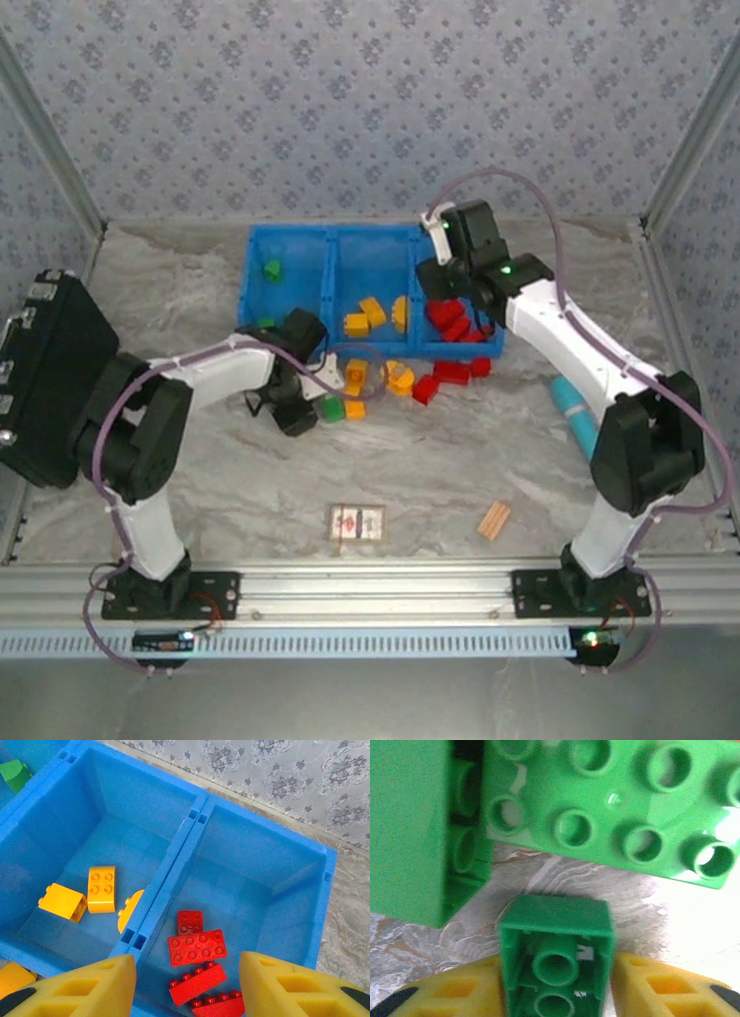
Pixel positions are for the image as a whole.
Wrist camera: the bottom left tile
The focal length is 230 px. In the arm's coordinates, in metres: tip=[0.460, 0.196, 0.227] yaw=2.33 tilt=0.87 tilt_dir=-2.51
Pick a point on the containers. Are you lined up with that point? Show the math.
Containers: at (167, 864)
Spot straight below the gripper: (164, 974)
Gap right in the image ≈ -0.005 m
Gap up in the image ≈ 0.091 m
Image right, in the arm's axes = (cos(yaw), sin(yaw)) = (cos(2.33), sin(2.33)) = (-0.688, 0.725)
Image up, in the arm's axes = (-sin(yaw), cos(yaw)) = (-0.725, -0.688)
Move = gap right × image right + gap up × image up = -0.005 × (-0.688, 0.725) + 0.091 × (-0.725, -0.688) = (-0.063, -0.066) m
Goal = tip + move = (0.460, 0.196) + (-0.063, -0.066) = (0.397, 0.130) m
Distance to move = √((-0.063)² + (-0.066)²) = 0.091 m
Lined up (within 0.02 m)? 0.091 ≥ 0.02, so no
